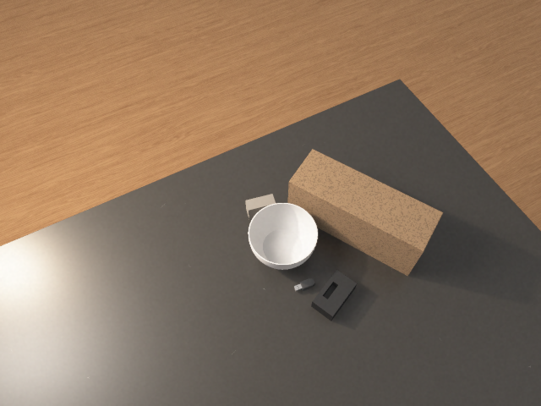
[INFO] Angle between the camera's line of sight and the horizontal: 59 degrees
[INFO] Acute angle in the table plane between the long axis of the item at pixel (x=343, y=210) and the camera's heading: 57 degrees
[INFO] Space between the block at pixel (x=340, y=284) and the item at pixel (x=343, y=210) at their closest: 64 mm
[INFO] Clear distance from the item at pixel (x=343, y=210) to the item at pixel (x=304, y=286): 93 mm
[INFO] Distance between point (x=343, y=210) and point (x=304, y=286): 144 mm
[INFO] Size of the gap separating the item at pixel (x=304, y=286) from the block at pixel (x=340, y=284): 16 mm
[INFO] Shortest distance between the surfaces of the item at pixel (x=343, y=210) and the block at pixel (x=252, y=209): 22 mm
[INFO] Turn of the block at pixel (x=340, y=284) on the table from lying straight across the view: 52 degrees
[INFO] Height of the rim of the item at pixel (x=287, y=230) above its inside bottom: 54 mm
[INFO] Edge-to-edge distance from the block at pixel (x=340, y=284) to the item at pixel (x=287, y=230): 48 mm
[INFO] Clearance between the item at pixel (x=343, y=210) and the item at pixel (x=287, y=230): 10 mm
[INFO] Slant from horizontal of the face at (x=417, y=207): 0 degrees
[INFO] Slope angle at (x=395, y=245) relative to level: 90 degrees
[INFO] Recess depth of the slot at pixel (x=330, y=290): 15 mm
